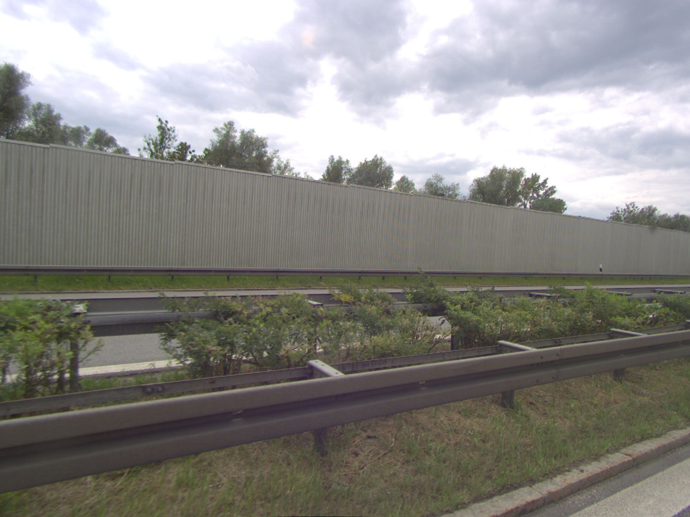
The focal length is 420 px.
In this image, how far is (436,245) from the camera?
23734mm

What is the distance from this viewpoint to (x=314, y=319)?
365cm

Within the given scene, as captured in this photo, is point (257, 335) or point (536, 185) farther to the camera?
point (536, 185)

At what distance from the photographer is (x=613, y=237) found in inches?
1369

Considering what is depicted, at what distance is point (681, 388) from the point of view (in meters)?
4.82

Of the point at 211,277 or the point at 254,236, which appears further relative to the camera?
the point at 254,236

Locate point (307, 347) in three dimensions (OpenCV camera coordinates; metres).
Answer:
(-0.28, 0.63, 3.14)

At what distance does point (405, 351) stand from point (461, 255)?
22203mm

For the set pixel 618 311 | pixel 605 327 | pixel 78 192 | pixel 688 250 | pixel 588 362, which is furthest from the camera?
pixel 688 250

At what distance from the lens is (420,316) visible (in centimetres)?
391

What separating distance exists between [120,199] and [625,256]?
37.6 metres

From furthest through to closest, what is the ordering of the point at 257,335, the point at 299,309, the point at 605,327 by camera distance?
the point at 605,327 → the point at 299,309 → the point at 257,335

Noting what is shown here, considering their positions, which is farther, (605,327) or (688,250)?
(688,250)

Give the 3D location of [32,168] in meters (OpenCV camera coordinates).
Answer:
(-10.24, -2.83, 13.41)

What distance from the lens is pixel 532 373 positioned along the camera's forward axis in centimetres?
361

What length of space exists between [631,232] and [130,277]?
3819cm

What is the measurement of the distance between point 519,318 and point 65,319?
13.8 ft

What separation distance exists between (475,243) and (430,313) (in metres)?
21.7

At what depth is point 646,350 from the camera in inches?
185

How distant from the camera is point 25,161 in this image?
1331 centimetres

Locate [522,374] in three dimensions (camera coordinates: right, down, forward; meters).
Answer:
(1.40, 0.88, 3.44)

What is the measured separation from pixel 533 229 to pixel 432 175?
150ft

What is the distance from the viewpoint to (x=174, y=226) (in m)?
15.9
